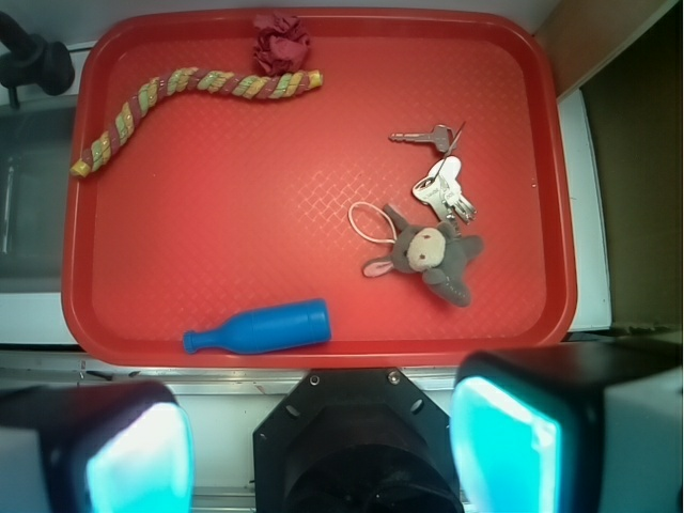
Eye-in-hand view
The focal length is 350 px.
grey plush keychain visible? Answer in JSON. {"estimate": true}
How far is the blue bottle near [262, 326] located from the spot at [553, 282]? Answer in inches. Round it. Answer in JSON. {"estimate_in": 9}
